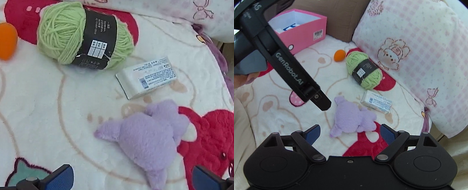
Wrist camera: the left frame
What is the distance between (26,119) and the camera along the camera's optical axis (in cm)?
22.5

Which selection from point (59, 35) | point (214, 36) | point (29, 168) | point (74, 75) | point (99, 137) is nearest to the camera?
point (29, 168)

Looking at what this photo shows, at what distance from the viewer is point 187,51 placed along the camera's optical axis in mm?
380

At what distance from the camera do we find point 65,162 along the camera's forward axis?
8.65 inches

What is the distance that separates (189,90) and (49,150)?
23.7 cm

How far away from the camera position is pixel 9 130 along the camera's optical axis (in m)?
0.213

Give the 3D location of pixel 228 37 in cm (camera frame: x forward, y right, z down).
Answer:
(48.0, 28.5, -15.7)

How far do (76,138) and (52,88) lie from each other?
0.070m

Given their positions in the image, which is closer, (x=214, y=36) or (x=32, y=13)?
(x=32, y=13)

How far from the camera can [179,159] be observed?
0.264 metres

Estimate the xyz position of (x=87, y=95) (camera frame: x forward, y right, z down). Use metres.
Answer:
(0.267, -0.038, 0.000)

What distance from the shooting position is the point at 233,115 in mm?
340

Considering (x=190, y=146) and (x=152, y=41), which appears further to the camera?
(x=152, y=41)

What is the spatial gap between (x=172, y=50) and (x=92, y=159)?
0.793 ft

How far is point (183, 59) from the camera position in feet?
1.196

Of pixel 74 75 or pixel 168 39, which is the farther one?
pixel 168 39

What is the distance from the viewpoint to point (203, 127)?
0.306 m

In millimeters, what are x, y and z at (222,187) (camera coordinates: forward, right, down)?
(90, 53, 46)

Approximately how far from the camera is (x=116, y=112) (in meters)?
0.270

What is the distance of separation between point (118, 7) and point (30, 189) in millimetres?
339

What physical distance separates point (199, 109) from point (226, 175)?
0.116 m

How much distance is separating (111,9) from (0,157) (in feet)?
0.958

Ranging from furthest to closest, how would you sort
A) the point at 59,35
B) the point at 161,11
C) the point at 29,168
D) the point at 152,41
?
the point at 161,11 → the point at 152,41 → the point at 59,35 → the point at 29,168
